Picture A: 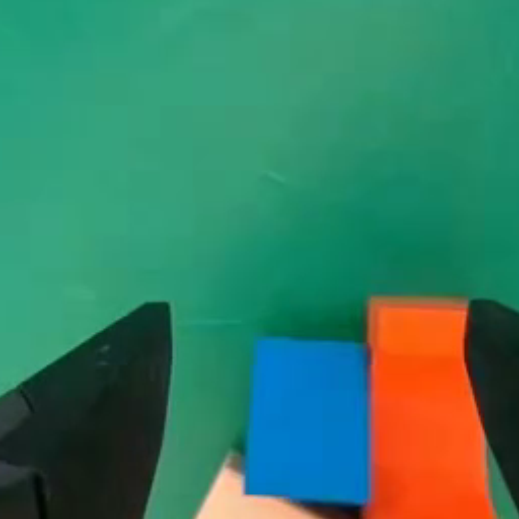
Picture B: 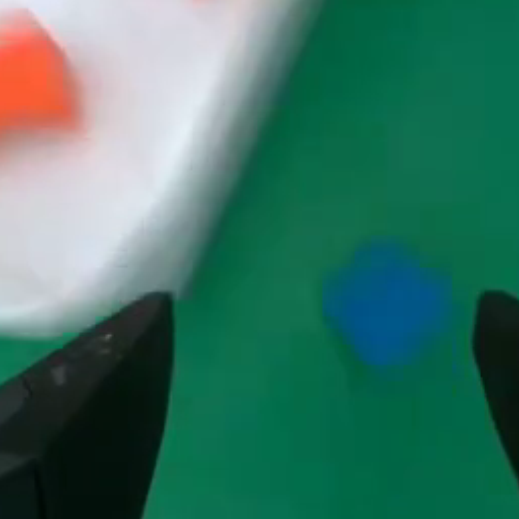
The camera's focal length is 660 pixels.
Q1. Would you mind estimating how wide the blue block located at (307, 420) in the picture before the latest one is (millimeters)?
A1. Around 29 millimetres, I'd say.

